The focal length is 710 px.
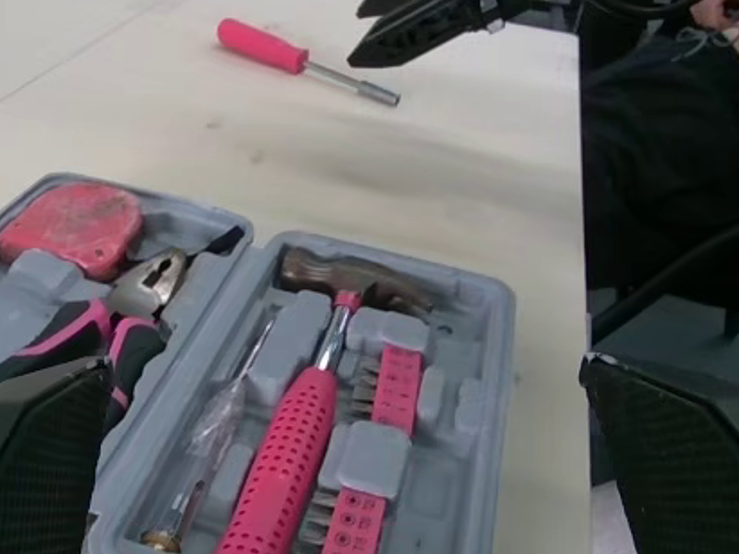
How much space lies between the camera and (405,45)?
15.99 inches

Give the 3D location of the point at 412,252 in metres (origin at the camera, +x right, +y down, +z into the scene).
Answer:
(0.022, -0.013, 0.388)

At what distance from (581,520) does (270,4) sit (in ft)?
1.979

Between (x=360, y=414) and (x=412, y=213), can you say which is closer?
(x=360, y=414)

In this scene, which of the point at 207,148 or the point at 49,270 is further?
the point at 207,148

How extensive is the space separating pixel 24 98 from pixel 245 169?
0.605 feet

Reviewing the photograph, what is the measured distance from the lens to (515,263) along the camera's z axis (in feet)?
1.283

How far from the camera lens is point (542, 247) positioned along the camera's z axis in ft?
1.337

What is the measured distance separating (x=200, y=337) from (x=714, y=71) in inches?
32.59

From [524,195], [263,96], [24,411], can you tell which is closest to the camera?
[24,411]

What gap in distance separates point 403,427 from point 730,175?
2.532ft

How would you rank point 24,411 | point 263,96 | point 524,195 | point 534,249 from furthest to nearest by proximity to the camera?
point 263,96, point 524,195, point 534,249, point 24,411

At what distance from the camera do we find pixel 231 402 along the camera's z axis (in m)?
0.260

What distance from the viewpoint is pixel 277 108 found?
51.7 cm

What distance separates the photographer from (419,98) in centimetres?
56.0

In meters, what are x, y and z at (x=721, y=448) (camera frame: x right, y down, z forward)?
(0.035, 0.017, 0.073)

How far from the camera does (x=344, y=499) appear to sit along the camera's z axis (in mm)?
230

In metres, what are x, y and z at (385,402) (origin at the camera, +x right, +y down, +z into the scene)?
(0.005, 0.048, 0.270)

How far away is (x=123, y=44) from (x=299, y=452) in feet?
1.527

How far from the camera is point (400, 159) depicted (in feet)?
1.556

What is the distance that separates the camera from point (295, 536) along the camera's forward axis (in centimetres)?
22.4

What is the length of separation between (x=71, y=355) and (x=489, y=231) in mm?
244

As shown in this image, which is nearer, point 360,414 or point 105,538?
point 105,538
